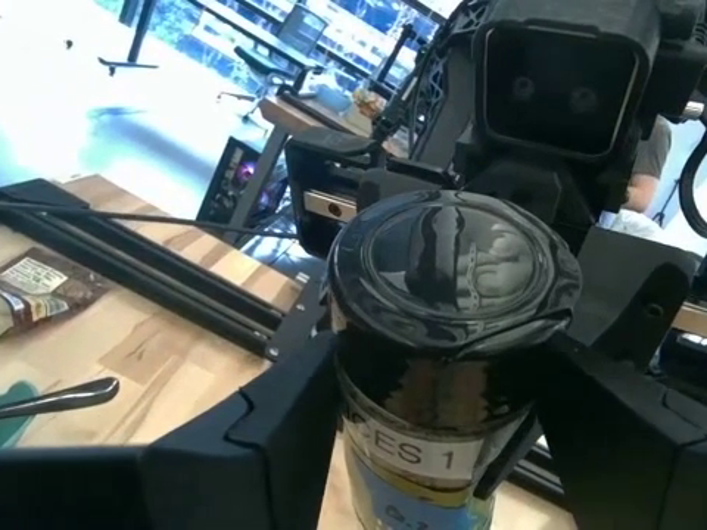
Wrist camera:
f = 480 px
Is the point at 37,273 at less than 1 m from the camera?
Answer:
yes
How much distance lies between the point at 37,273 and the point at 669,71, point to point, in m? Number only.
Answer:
0.521
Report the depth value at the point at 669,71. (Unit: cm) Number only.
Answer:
12.9
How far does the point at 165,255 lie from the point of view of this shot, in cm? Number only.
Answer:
57.1
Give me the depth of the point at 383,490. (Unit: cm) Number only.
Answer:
10.1
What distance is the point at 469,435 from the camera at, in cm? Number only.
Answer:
8.3
